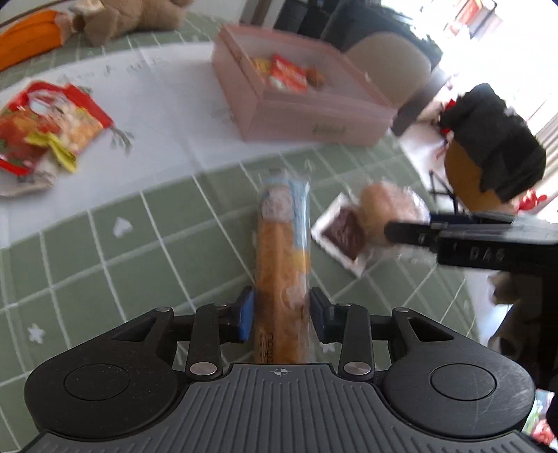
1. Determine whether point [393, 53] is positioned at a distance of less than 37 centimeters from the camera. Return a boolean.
false
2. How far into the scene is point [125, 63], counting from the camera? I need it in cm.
approx. 26.4 centimeters
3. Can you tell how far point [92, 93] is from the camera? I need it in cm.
approx. 21.8 centimeters
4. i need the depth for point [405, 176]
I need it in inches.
approx. 13.3 inches
